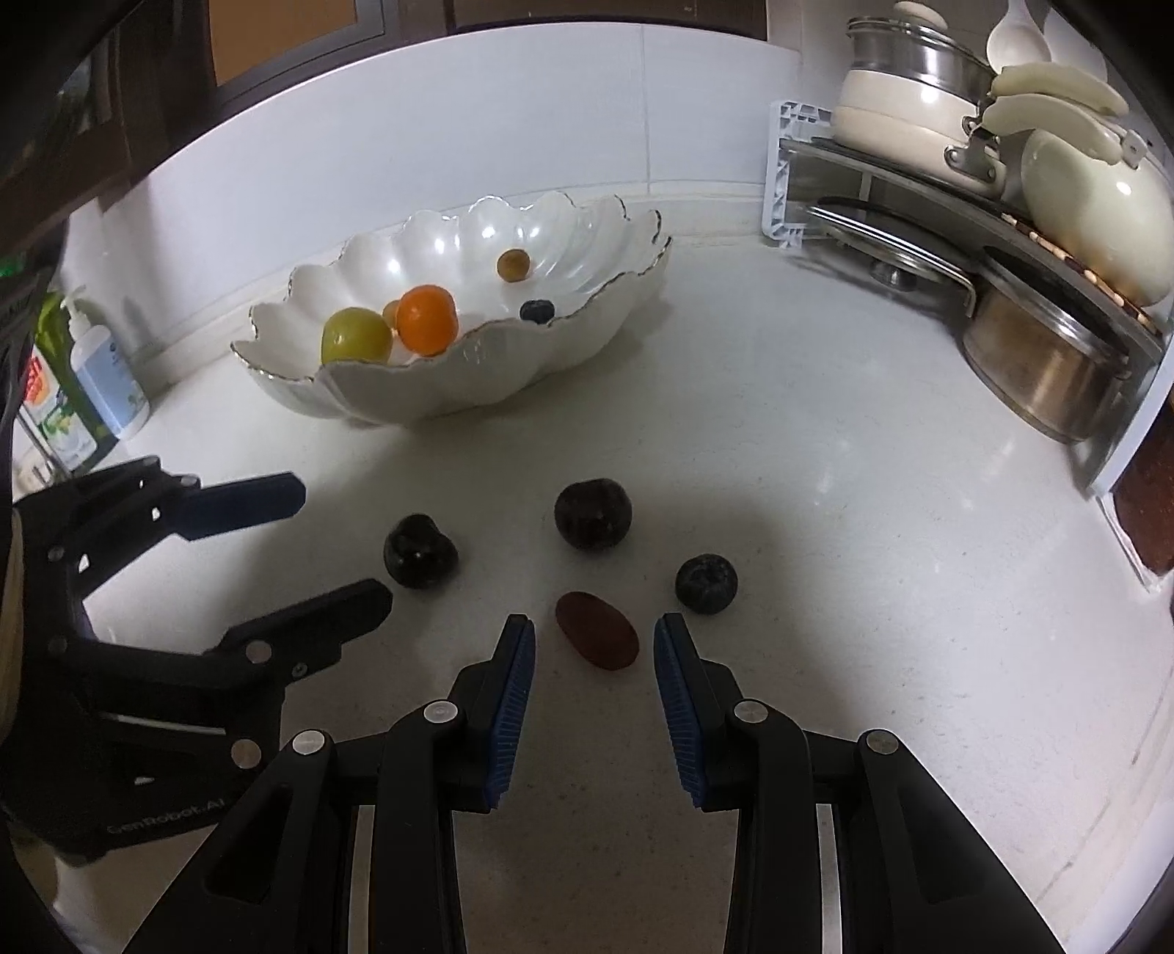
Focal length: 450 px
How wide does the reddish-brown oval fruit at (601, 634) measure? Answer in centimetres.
1.9 centimetres
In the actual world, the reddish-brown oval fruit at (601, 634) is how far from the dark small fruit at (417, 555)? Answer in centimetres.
7.2 centimetres
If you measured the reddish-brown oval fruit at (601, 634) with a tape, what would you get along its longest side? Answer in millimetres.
32 millimetres
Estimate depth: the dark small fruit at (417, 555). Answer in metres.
0.155 metres
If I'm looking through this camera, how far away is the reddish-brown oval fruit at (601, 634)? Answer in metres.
0.141 metres
